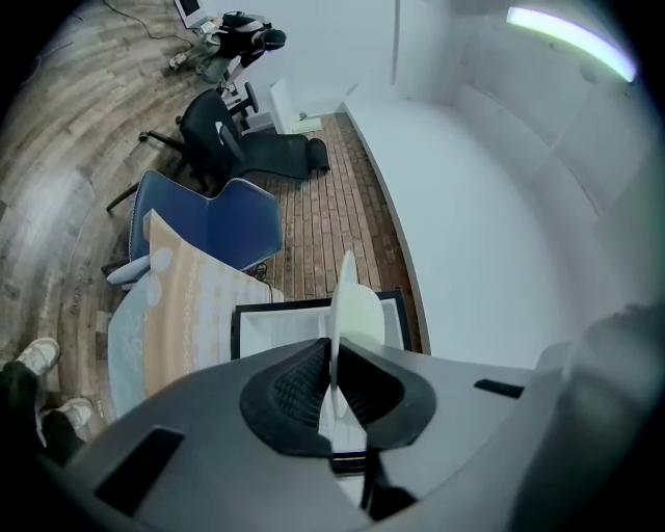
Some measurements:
the spot at pixel <416, 342> z distance from camera: 67.5 centimeters
depth of the spot at pixel <303, 186>: 111.9 centimeters
greater camera distance (the spot at pixel <379, 193>, the spot at pixel <373, 261>): The spot at pixel <379, 193>
the spot at pixel <379, 240> camera range: 89.7 centimeters
the spot at pixel <373, 261> ↔ the spot at pixel <379, 193> distance: 51.6 centimeters
depth reading for the spot at pixel <340, 183>: 109.3 centimeters
the spot at pixel <474, 254> range from camera: 66.4 centimeters
direct distance the spot at pixel <474, 254>–the spot at pixel <303, 186>: 120.1 centimeters
